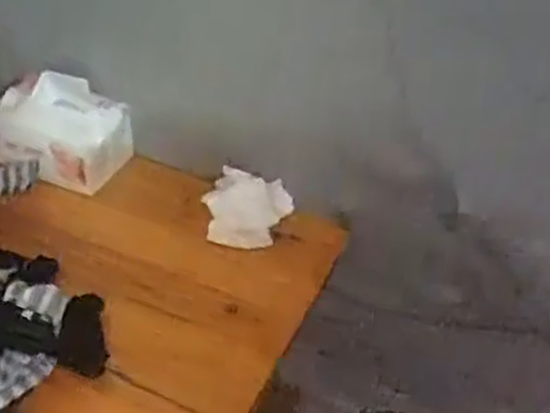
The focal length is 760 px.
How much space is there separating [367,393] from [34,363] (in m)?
0.46

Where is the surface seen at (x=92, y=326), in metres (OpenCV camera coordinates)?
(-0.156, 0.102, 0.643)

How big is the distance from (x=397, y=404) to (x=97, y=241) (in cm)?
41.2

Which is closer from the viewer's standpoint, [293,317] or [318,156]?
[293,317]

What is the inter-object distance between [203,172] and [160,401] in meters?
0.30

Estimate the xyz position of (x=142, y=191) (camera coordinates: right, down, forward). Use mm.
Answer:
(-139, -16, 788)

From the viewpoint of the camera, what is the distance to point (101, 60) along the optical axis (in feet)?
2.41

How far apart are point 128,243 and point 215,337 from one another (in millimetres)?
141

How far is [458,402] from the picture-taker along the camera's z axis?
87.6 centimetres

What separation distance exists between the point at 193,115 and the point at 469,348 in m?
0.38

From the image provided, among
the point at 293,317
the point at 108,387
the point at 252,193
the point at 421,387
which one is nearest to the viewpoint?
the point at 108,387

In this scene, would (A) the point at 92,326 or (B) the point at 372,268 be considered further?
(B) the point at 372,268

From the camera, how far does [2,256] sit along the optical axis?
0.71m

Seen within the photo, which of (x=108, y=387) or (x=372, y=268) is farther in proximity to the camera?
(x=372, y=268)

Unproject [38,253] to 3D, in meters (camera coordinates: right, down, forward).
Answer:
(-0.229, 0.045, 0.729)

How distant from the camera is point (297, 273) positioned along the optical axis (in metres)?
0.73

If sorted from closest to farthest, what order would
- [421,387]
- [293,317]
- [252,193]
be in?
1. [293,317]
2. [252,193]
3. [421,387]

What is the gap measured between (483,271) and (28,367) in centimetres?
43.3

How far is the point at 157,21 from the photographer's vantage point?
65.0cm

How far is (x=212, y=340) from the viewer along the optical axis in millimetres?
654

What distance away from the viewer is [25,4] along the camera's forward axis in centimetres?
69.8

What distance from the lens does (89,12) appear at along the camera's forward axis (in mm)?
672

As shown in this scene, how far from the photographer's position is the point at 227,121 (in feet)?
2.49
